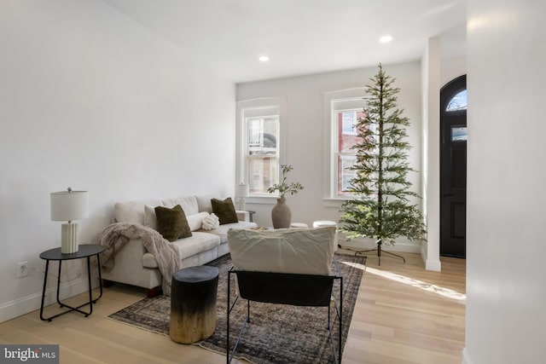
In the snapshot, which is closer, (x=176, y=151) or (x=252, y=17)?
(x=252, y=17)

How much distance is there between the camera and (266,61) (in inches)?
183

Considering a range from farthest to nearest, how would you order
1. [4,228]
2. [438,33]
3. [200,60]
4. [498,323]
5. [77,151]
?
[200,60] > [438,33] > [77,151] > [4,228] > [498,323]

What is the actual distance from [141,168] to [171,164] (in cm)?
54

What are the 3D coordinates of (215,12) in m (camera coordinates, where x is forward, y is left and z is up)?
(3.21, 0.66, 1.96)

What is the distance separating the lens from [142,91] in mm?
3613

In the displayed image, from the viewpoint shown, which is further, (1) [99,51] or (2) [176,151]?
(2) [176,151]

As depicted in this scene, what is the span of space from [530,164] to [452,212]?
3928 mm

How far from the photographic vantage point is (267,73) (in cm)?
520

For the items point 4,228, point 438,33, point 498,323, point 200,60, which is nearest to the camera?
point 498,323

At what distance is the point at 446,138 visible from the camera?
14.6ft

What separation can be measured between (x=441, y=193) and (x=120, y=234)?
4595 millimetres

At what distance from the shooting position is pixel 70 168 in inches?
110

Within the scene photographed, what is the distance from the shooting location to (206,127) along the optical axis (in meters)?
4.90

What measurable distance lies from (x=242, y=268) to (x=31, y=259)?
211 cm

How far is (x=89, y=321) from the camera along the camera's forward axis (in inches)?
91.7

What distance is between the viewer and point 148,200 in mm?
3684

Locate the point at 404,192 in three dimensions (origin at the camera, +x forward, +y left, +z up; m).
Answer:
(4.17, -1.98, -0.15)

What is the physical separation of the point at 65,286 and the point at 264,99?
432 cm

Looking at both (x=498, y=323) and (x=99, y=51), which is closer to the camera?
(x=498, y=323)

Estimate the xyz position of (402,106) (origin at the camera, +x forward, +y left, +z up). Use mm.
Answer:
(4605, -2138, 1256)

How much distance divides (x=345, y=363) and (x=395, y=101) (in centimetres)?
390

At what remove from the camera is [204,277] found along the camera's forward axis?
6.98 feet
